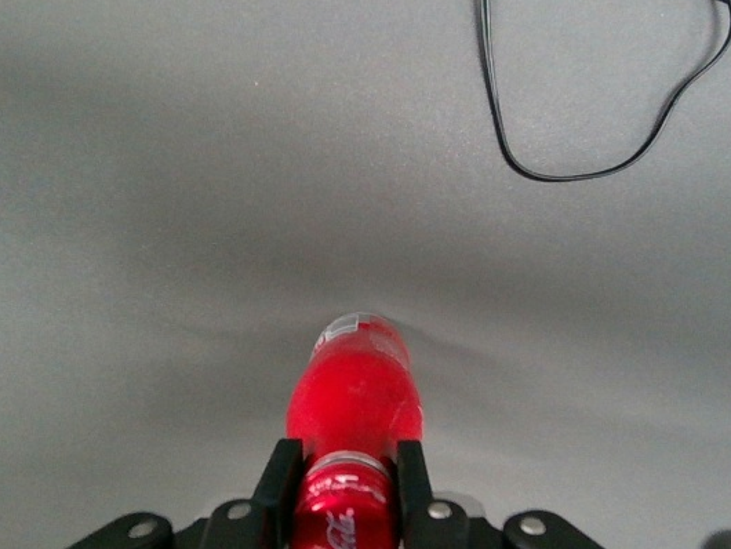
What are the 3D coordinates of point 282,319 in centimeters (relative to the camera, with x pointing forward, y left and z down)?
(29.7, 4.6, 2.5)

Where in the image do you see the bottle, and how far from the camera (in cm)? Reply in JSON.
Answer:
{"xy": [345, 457], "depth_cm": 12.9}

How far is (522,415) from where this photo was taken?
1.003ft

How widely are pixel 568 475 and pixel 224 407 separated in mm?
206

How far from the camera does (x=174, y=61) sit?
0.284 metres

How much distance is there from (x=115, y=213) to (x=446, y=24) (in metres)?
0.205

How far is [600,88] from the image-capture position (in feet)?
0.959

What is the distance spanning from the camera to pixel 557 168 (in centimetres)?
29.5

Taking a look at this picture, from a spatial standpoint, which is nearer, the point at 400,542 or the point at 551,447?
the point at 400,542

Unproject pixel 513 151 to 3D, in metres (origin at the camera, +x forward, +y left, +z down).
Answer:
(0.293, -0.082, -0.068)

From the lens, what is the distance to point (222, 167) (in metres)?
0.289

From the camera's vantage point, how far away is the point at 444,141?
0.292m

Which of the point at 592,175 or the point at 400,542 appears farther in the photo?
the point at 592,175

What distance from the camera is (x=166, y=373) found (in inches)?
11.70

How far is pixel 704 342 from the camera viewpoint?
1.004ft
